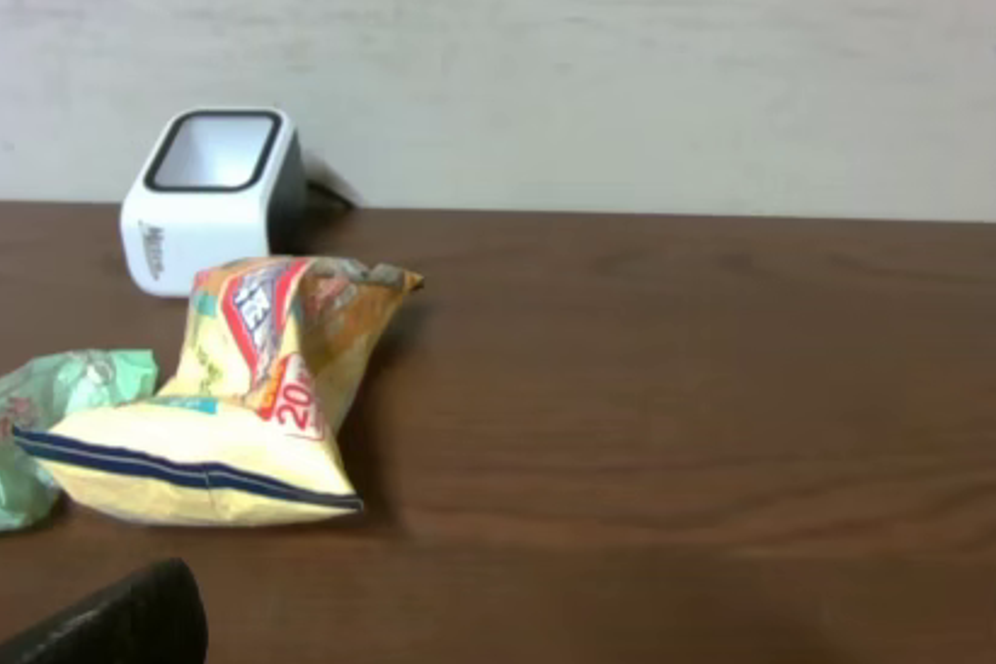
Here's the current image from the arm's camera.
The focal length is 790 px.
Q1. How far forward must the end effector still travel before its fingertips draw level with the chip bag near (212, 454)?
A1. 172 mm

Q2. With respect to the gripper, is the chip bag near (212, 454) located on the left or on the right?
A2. left

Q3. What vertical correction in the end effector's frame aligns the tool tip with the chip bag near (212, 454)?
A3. 87 mm down

